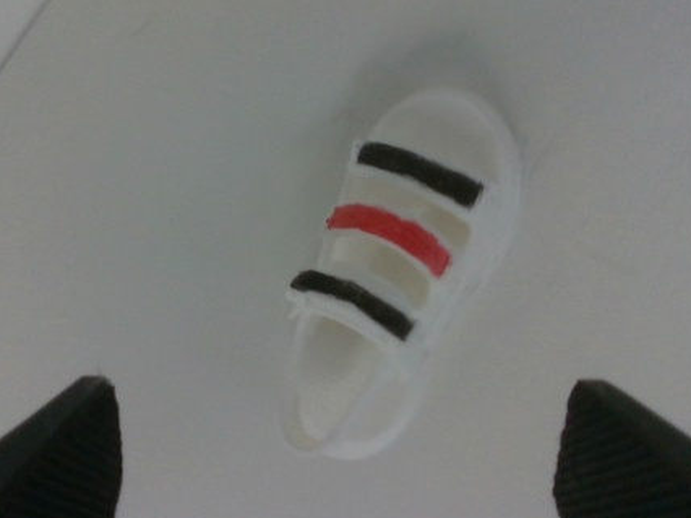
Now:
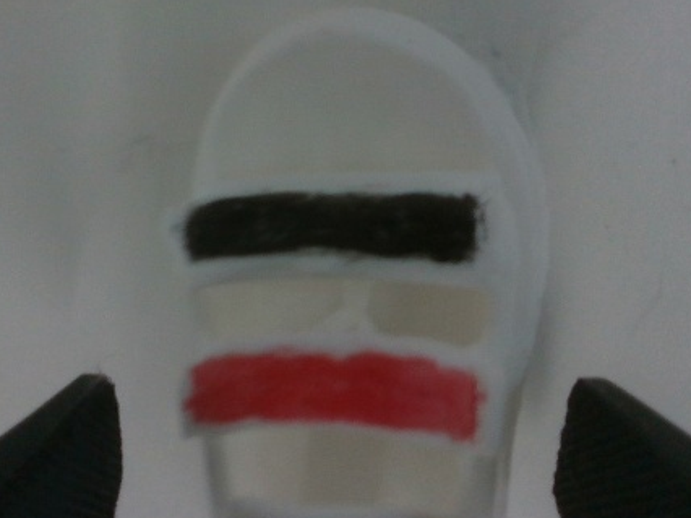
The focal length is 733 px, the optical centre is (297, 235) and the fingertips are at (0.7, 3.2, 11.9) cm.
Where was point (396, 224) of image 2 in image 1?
[447, 181]
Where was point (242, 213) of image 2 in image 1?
[387, 152]
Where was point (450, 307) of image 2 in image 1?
[455, 223]
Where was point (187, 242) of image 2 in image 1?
[358, 154]
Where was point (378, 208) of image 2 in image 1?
[443, 172]
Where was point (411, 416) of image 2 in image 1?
[418, 254]
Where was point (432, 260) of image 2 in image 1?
[454, 201]
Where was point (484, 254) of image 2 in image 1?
[476, 208]
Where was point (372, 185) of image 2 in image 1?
[445, 163]
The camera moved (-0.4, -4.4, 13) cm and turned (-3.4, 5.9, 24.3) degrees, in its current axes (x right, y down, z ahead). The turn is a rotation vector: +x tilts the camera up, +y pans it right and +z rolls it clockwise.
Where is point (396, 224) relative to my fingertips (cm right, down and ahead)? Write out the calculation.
In image 1: (447, 181)
Lens distortion: small
Corrected for the turn = (447, 181) rotated by (3.4, -5.9, -24.3) degrees = (329, 98)
Shift in y = 98 - 224 = -126 px
Pixels from centre = 98 - 235 = -137 px
Depth = (focal length · move down - pixels from centre · move ahead) / shift = (733 · (-4.4) - (-137) · 13) / (-126) = (-3225.2 - (-1781)) / (-126) = -1444.2 / (-126) = 11.5 cm
Right of the camera = (x - centre x) · depth / focal length = (396 - 297) · 11.5 / 733 = 1.6 cm
Down from the camera = (y - centre y) · depth / focal length = (224 - 235) · 11.5 / 733 = -0.2 cm
From the fingertips = (right, down, depth) - fingertips = (1.6, -0.2, 11.5) - (0.7, 3.2, 11.9) = (0.9, -3.4, -0.4) cm
Between the fingers? no
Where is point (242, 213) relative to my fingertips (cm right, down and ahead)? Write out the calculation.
In image 1: (387, 152)
Lens distortion: small
Corrected for the turn = (387, 152) rotated by (3.4, -5.9, -24.3) degrees = (262, 95)
Shift in y = 95 - 213 = -118 px
Pixels from centre = 95 - 235 = -140 px
Depth = (focal length · move down - pixels from centre · move ahead) / shift = (733 · (-4.4) - (-140) · 13) / (-118) = (-3225.2 - (-1820)) / (-118) = -1405.2 / (-118) = 11.9 cm
Right of the camera = (x - centre x) · depth / focal length = (242 - 297) · 11.9 / 733 = -0.9 cm
Down from the camera = (y - centre y) · depth / focal length = (213 - 235) · 11.9 / 733 = -0.4 cm
From the fingertips = (right, down, depth) - fingertips = (-0.9, -0.4, 11.9) - (0.7, 3.2, 11.9) = (-1.6, -3.6, 0.0) cm
Between the fingers? no
